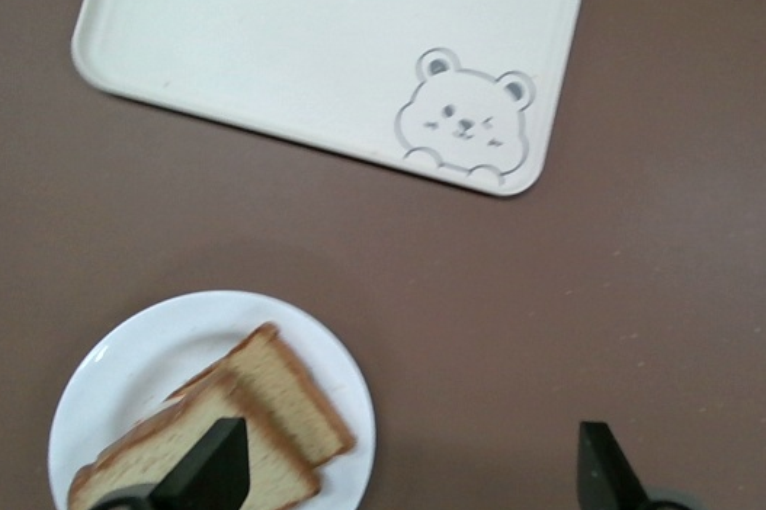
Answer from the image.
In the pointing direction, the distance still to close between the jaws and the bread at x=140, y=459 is 19 centimeters.
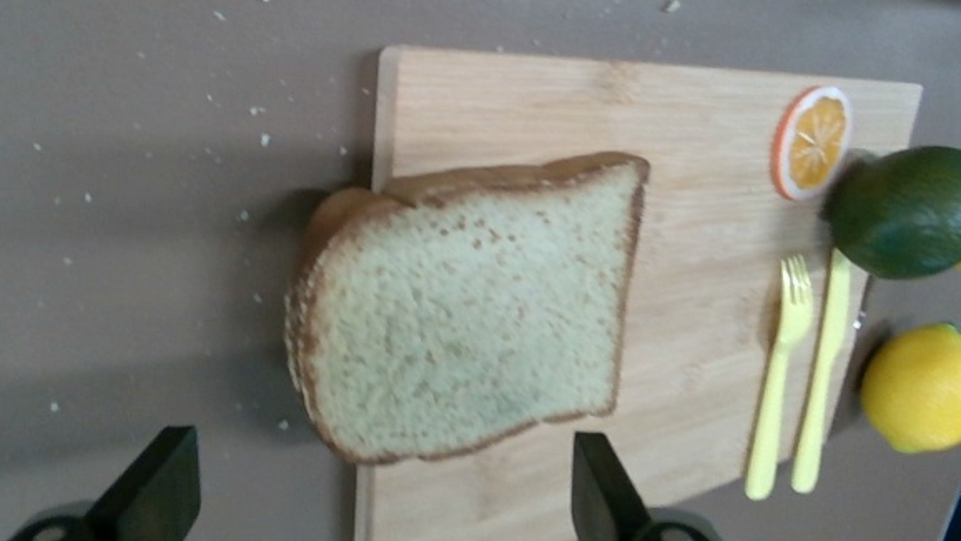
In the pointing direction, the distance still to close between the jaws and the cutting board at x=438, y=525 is 11 centimeters.
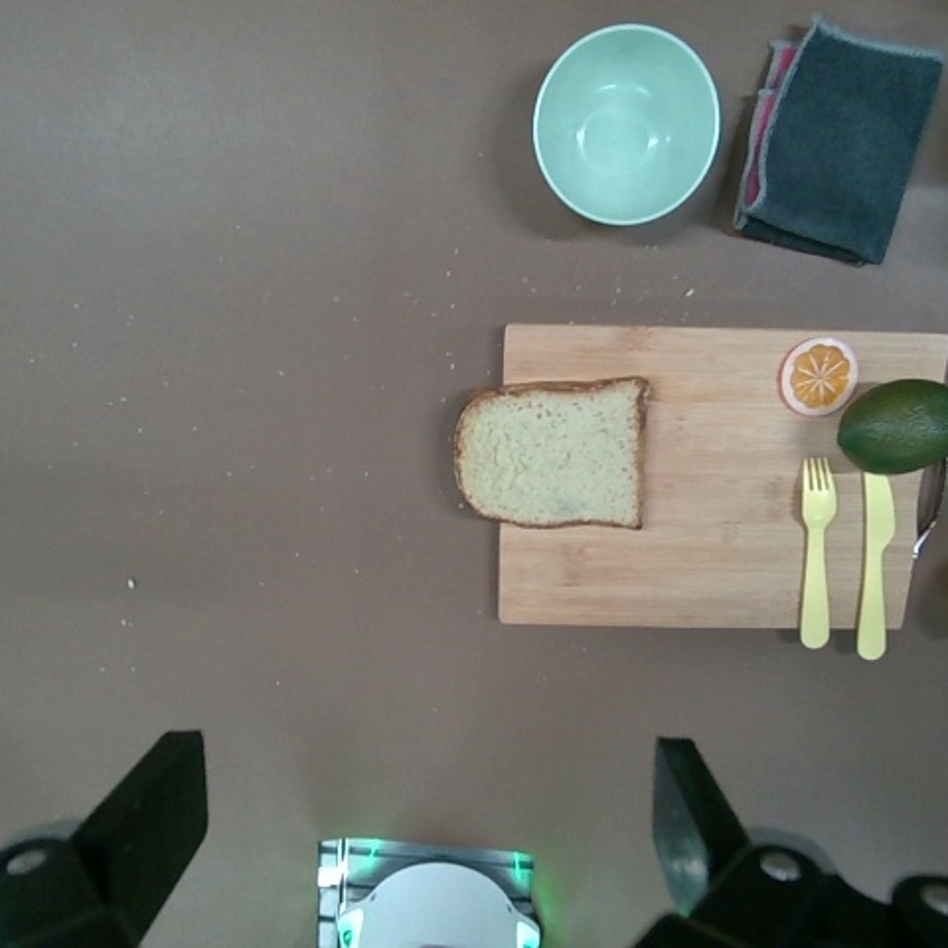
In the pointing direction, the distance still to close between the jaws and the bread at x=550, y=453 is 41 centimeters.
